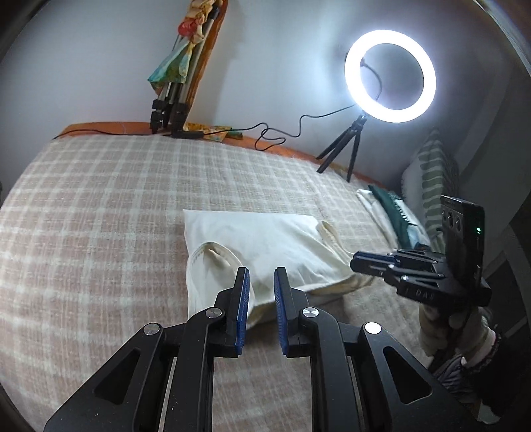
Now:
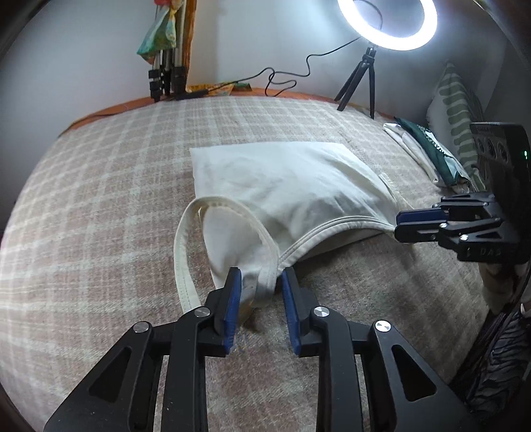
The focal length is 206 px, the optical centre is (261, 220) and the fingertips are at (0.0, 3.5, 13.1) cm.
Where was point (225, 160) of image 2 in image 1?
[213, 226]
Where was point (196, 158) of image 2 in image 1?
[189, 220]
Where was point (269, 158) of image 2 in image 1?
[249, 228]
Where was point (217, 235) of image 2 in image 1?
[204, 292]
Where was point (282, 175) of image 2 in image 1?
[258, 249]
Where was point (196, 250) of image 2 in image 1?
[185, 304]
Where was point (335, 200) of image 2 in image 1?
[298, 273]
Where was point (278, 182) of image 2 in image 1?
[254, 256]
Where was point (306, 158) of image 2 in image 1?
[279, 231]
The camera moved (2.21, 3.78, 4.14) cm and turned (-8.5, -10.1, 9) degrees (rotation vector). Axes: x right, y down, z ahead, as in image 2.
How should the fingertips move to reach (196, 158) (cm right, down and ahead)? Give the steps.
In image 1: (189, 220)
Lens distortion: too large to triangulate
Estimated depth ≈ 19.0 cm
Right of the camera ≈ -6.5 cm
Down from the camera ≈ -6.2 cm
Offset = (right, down, depth) - fingertips = (-6.5, -6.2, 19.0) - (0.0, 3.5, 13.1) = (-6.5, -9.7, 5.9) cm
Would the fingertips close on that exact spot? no
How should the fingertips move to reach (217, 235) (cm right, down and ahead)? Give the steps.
In image 1: (204, 292)
Lens distortion: too large to triangulate
Estimated depth ≈ 14.1 cm
Right of the camera = (x - centre x) · depth / focal length = (217 - 261) · 14.1 / 206 = -3.0 cm
Down from the camera = (y - centre y) · depth / focal length = (235 - 220) · 14.1 / 206 = 1.0 cm
Offset = (right, down, depth) - fingertips = (-3.0, 1.0, 14.1) - (0.0, 3.5, 13.1) = (-3.0, -2.5, 1.0) cm
Would the fingertips close on that exact spot? no
